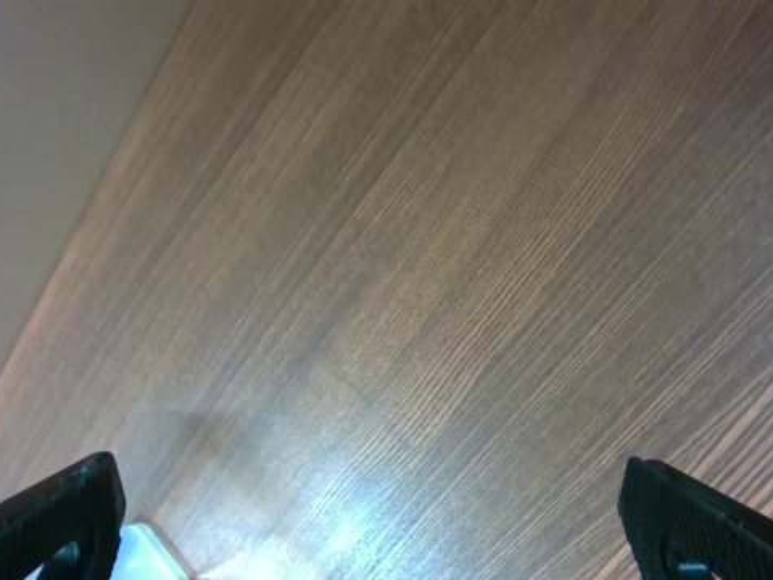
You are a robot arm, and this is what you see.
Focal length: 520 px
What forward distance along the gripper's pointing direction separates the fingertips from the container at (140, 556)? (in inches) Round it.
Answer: 8 in
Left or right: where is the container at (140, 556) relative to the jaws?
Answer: left
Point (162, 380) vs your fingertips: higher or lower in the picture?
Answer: higher
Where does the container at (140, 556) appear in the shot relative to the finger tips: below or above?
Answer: below
